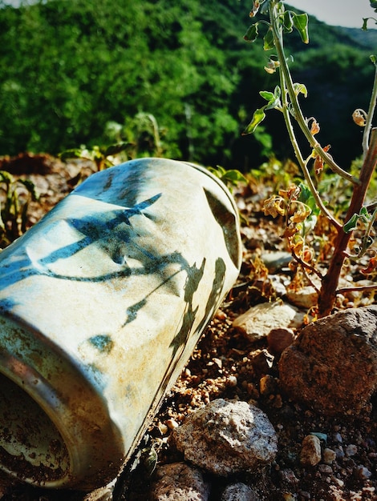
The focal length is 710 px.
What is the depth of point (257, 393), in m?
0.375
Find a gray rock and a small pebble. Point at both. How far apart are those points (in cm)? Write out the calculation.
Gray rock: at (227, 438), depth ≈ 32.6 cm
Small pebble: at (310, 450), depth ≈ 34.1 cm
Difference across the image ≈ 4.2 cm
Depth difference = 34.1 - 32.6 = 1.5 cm
Straight-line distance = √(difference across the image² + depth difference²) = √(4.2² + 1.5²) = 4.5 cm
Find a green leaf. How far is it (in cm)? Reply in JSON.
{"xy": [302, 26], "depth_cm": 34.5}
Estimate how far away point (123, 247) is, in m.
0.331
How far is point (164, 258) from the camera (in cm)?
33.8
